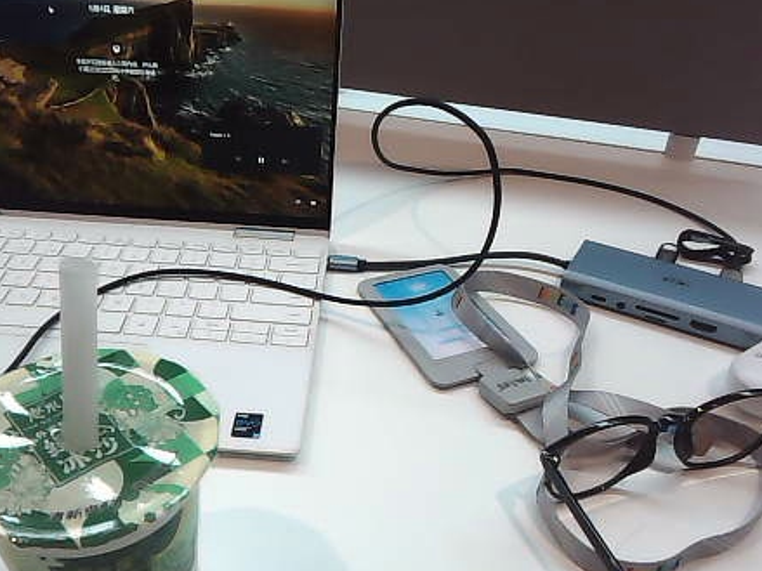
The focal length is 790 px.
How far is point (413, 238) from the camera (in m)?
0.543
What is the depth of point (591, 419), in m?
0.386
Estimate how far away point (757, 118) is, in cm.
60.2
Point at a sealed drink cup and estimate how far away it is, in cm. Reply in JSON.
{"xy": [85, 505], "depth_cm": 23.6}
